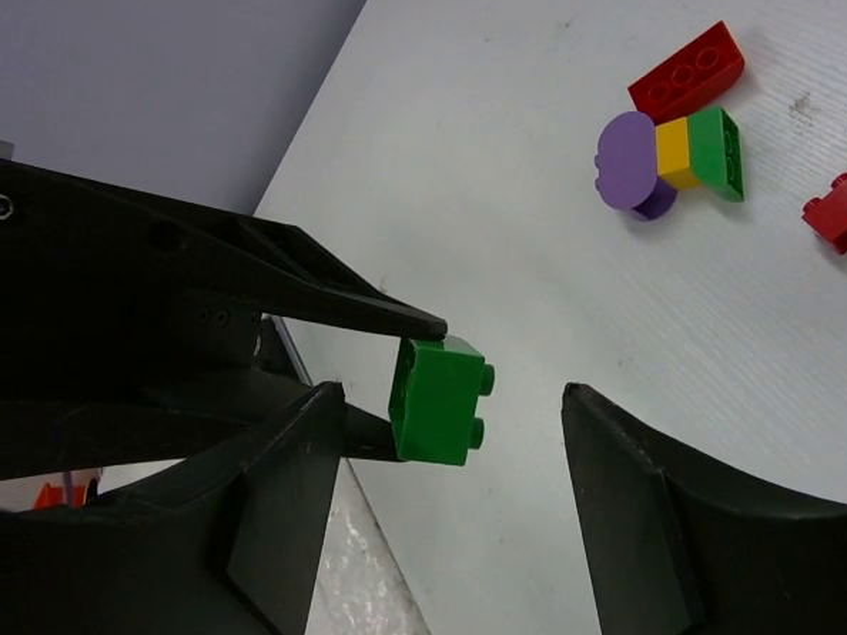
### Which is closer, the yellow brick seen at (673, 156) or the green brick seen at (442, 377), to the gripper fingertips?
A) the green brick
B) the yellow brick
A)

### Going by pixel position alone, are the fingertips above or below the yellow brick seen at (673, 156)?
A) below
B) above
A)

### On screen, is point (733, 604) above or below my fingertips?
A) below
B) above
A)

